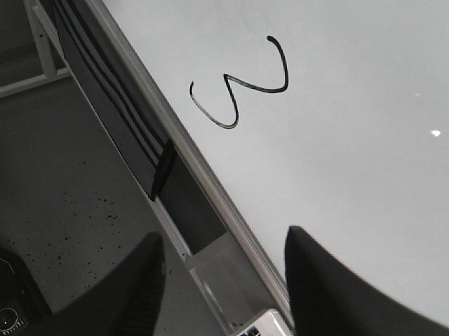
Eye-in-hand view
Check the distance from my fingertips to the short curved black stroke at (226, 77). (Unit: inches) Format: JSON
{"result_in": 8.9}
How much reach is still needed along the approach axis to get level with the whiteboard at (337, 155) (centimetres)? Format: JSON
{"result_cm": 15.9}
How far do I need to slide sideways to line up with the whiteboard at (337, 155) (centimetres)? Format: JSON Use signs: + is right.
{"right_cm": 9.0}
